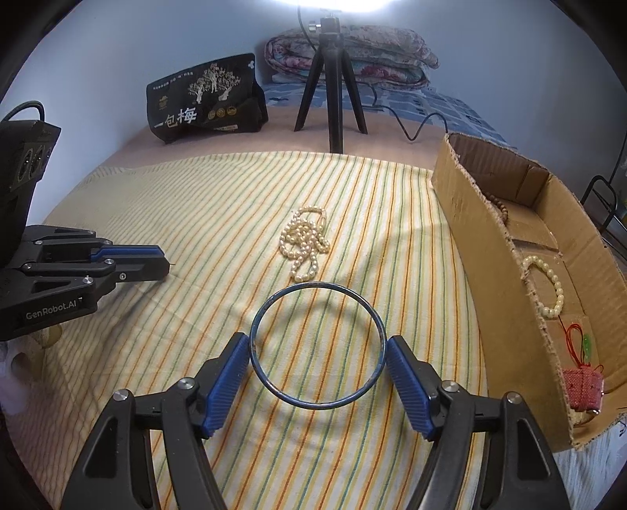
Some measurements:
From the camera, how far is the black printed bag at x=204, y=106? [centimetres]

30.1 cm.

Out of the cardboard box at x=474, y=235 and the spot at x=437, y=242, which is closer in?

The cardboard box at x=474, y=235.

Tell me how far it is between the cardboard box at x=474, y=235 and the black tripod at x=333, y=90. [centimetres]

24.0 cm.

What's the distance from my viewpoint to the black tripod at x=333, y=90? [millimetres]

235 mm.

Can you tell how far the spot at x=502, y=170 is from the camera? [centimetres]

18.8 cm.

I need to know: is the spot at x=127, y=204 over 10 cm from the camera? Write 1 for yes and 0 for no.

1

